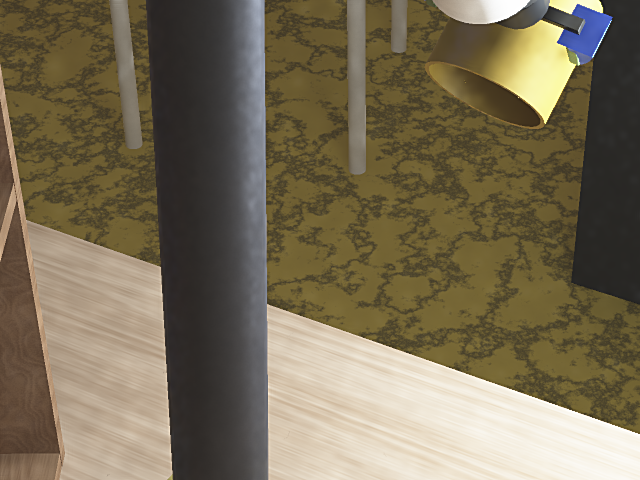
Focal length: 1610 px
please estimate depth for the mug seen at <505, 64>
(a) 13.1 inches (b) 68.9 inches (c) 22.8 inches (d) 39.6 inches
(d) 39.6 inches
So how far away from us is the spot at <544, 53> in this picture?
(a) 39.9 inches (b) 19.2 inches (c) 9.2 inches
(a) 39.9 inches
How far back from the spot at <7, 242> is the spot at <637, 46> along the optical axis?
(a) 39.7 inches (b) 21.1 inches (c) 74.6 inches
(a) 39.7 inches
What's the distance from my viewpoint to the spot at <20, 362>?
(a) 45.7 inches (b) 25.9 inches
(a) 45.7 inches
